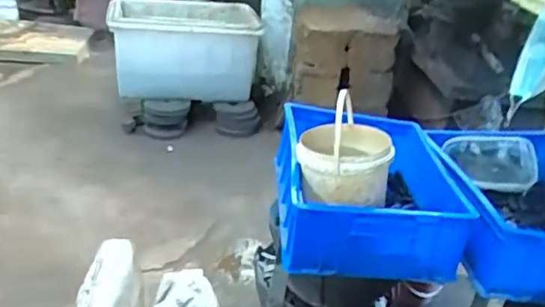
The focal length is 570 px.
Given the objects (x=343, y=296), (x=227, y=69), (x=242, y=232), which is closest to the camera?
(x=343, y=296)

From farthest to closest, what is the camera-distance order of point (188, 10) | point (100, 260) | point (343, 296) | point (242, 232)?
1. point (188, 10)
2. point (242, 232)
3. point (343, 296)
4. point (100, 260)

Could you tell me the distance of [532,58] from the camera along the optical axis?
40.71 inches

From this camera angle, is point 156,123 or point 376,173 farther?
point 156,123

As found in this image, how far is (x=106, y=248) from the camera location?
1.993ft

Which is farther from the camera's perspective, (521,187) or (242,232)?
(242,232)

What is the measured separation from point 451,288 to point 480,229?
38.71 inches

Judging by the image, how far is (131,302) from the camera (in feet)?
1.976

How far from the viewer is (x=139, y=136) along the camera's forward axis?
8.909ft

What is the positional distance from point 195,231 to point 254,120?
3.166ft

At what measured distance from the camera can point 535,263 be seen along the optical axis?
3.051 ft

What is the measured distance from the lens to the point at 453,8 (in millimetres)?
2672

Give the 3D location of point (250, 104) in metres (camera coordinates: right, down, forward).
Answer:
(-0.108, -0.240, 2.815)

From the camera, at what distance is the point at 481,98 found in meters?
2.586

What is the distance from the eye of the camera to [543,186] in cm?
122.8

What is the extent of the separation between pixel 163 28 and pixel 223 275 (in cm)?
117.6

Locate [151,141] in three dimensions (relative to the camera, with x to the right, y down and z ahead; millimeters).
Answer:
(-561, -57, 2665)

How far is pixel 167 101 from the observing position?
9.526 ft

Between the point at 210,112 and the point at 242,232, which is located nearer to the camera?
the point at 242,232

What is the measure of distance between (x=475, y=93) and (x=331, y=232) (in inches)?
74.83

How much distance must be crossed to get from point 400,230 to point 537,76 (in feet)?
1.238

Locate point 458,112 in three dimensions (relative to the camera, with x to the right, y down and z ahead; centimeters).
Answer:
(85.4, -18.7, 264.0)

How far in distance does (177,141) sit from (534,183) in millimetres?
1728
